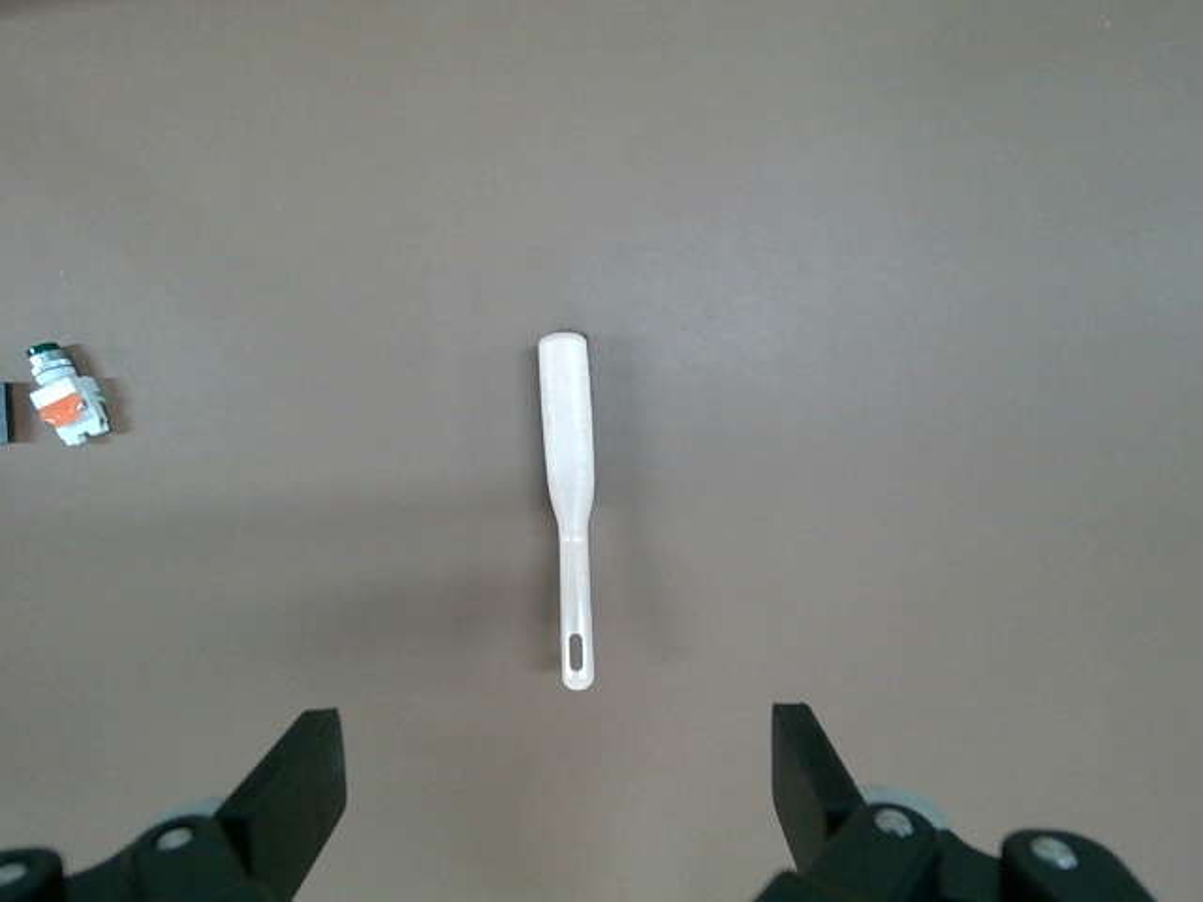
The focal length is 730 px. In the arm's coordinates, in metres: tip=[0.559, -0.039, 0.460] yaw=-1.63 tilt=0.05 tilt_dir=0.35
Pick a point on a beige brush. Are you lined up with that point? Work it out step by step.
Beige brush: at (570, 470)
Spot straight below the gripper: (598, 485)
Offset right in the picture ~ -0.021 m
Offset up in the picture ~ 0.018 m
Picture right, in the arm's axes = (cos(yaw), sin(yaw)) = (cos(-1.63), sin(-1.63)) = (-0.059, -0.998)
Picture up, in the arm's axes = (-sin(yaw), cos(yaw)) = (0.998, -0.059)
Move = offset right * picture right + offset up * picture up = -0.021 * (-0.059, -0.998) + 0.018 * (0.998, -0.059) = (0.019, 0.020) m
Goal = tip + move = (0.559, -0.039) + (0.019, 0.020) = (0.578, -0.019) m
Length of the move = sqrt(0.019**2 + 0.020**2) = 0.028 m
Lined up (within 0.02 m)? 0.028 >= 0.02, so no
